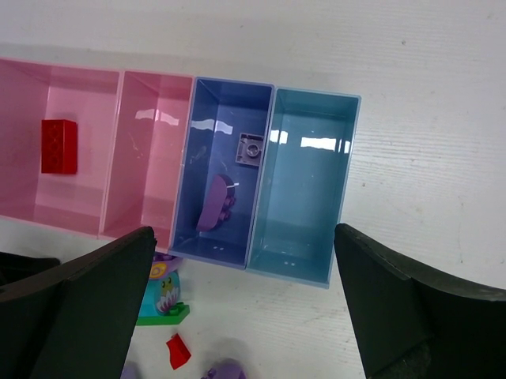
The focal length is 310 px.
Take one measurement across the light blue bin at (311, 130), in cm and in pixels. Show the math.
Real size ≈ 16.6 cm
Edge pixels: (286, 278), (318, 92)
Apparent size = √((318 − 286)² + (278 − 92)²) = 189 px
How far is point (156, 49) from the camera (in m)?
0.37
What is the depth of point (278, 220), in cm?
34.4
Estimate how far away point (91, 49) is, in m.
0.38
